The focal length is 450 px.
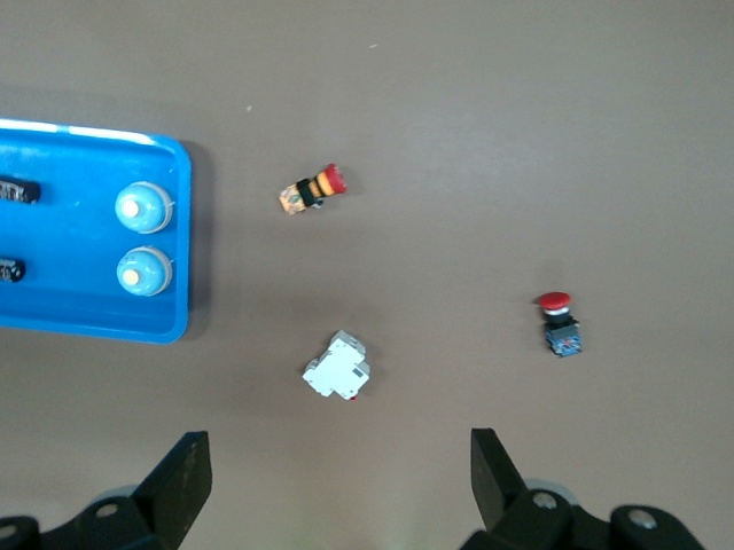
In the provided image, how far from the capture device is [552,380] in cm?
60.1

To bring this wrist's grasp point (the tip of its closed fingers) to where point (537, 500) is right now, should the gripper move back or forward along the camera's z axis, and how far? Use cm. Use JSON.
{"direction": "back", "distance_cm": 5.9}

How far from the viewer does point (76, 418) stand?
0.644m

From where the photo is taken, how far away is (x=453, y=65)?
523 mm

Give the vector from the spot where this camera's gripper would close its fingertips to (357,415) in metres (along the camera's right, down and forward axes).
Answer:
(-0.007, 0.135, 0.460)

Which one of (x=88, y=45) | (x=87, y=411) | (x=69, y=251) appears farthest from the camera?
(x=87, y=411)

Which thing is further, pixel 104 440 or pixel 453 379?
pixel 104 440

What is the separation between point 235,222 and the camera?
22.62 inches

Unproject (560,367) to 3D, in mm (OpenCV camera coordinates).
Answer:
(257, 122, 597)

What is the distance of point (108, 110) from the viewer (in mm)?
550

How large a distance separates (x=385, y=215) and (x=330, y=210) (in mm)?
70

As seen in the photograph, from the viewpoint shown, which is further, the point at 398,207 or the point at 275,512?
the point at 275,512

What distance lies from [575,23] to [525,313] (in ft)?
1.152

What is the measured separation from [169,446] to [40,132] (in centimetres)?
45.1

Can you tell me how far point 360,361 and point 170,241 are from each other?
29.6cm

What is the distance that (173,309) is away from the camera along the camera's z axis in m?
0.601

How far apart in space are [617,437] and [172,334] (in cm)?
62.3

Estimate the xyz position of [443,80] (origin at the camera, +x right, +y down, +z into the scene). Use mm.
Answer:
(88, -234, 527)

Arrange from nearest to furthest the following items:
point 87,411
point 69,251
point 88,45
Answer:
point 88,45 → point 69,251 → point 87,411

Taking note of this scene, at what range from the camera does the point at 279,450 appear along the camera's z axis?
641 mm

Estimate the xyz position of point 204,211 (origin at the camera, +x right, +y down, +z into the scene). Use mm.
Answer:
(-214, -85, 573)

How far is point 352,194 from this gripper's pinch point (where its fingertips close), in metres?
0.429

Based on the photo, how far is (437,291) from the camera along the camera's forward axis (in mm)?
582

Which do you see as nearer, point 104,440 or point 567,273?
point 567,273

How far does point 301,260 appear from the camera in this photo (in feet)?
1.905

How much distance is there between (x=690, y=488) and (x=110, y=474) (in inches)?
33.37

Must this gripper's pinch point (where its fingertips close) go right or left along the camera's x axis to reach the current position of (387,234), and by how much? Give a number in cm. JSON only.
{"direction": "right", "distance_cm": 3.3}
